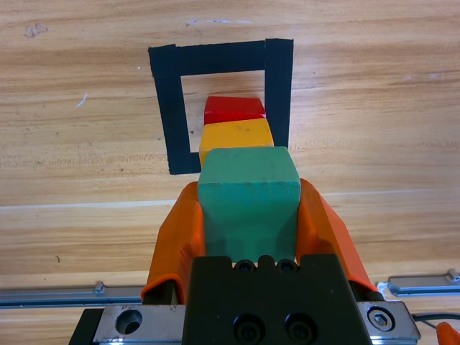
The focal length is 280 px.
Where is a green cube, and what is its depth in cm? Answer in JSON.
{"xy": [248, 185], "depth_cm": 11.1}
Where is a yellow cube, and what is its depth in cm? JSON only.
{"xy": [246, 133], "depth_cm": 15.7}
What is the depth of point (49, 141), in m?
0.23
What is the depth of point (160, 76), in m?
0.21
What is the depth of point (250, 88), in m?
0.21
